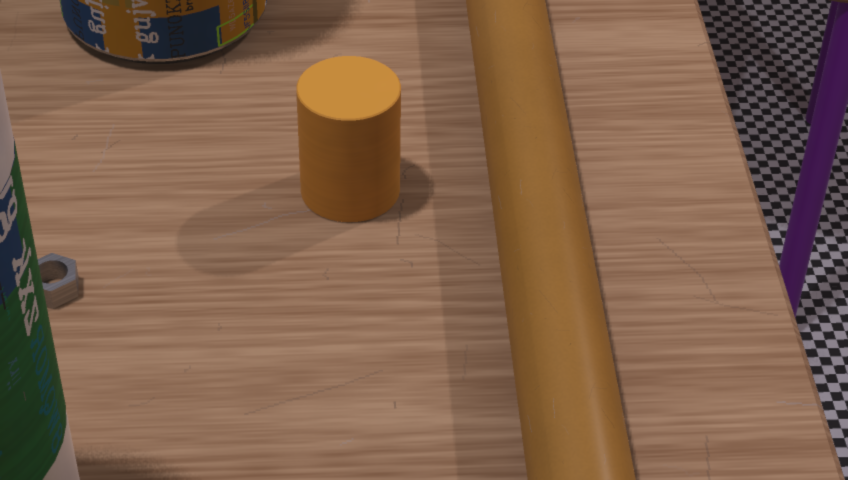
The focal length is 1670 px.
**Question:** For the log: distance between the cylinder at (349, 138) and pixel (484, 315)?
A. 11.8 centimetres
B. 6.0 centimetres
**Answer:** B

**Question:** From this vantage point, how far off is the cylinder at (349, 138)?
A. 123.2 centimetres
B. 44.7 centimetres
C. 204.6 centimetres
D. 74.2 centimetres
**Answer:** B

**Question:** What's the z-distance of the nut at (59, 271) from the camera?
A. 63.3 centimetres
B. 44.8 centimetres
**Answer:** B

